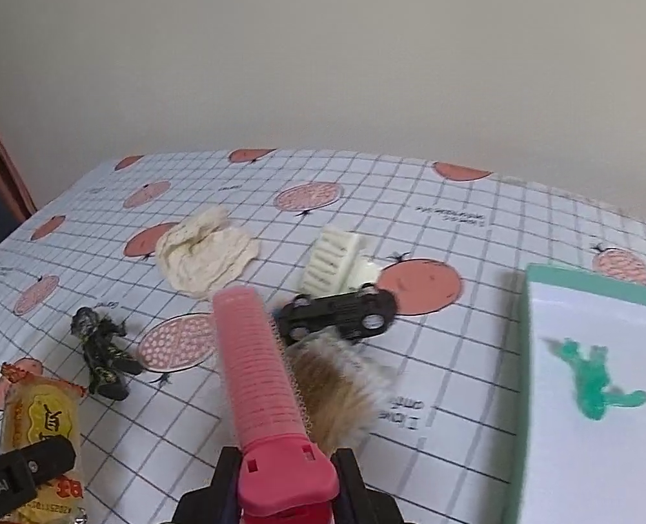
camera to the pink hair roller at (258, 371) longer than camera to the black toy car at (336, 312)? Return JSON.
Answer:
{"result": false}
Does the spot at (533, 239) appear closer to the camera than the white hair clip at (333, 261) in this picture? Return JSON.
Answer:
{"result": false}
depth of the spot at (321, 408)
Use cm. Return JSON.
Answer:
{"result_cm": 19.1}
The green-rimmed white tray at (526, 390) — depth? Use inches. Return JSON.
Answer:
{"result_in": 7.5}
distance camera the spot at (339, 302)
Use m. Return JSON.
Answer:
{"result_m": 0.245}
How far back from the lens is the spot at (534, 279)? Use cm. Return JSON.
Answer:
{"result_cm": 25.8}
